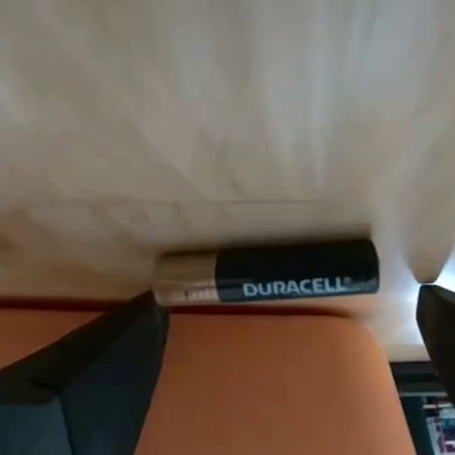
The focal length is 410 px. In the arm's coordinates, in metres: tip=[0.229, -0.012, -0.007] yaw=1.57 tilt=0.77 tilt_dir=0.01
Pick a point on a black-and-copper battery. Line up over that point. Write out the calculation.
Black-and-copper battery: pixel (271, 290)
Where the gripper would land: (291, 288)
Error right in the image ≈ -0.007 m
Error up in the image ≈ 0.024 m
Image right, in the arm's axes = (cos(yaw), sin(yaw)) = (cos(1.57), sin(1.57)) = (0.001, 1.000)
Image up, in the arm's axes = (-sin(yaw), cos(yaw)) = (-1.000, 0.001)
Move = error right × image right + error up × image up = -0.007 × (0.001, 1.000) + 0.024 × (-1.000, 0.001) = (-0.024, -0.007) m
Target = tip + move = (0.229, -0.012) + (-0.024, -0.007) = (0.205, -0.019) m
Length of the move = √((-0.024)² + (-0.007)²) = 0.025 m
Lined up before the move (within 0.02 m)? 0.025 ≥ 0.02, so no
